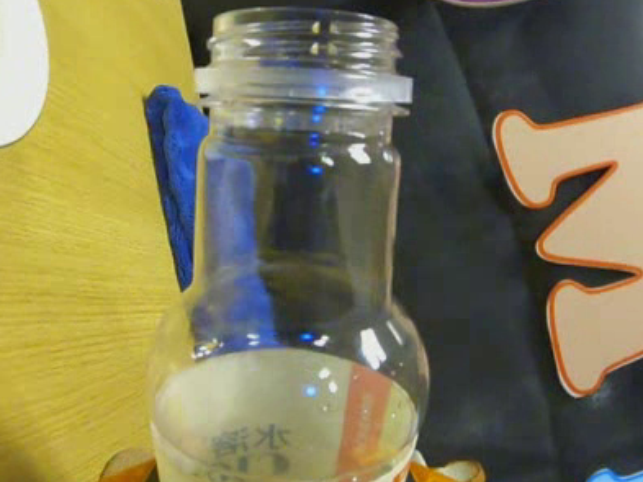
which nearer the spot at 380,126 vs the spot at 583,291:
the spot at 380,126
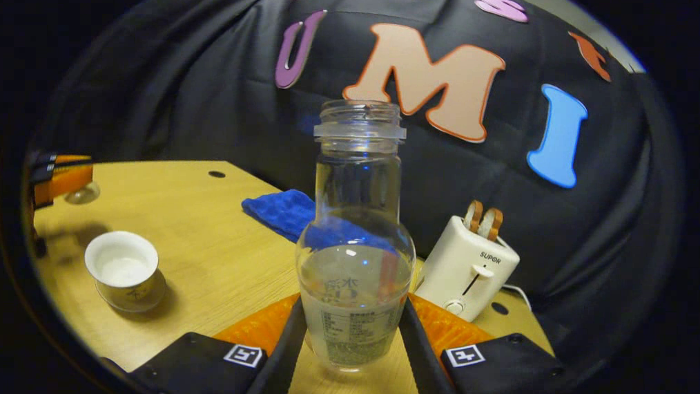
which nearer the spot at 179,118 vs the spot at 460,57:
the spot at 460,57
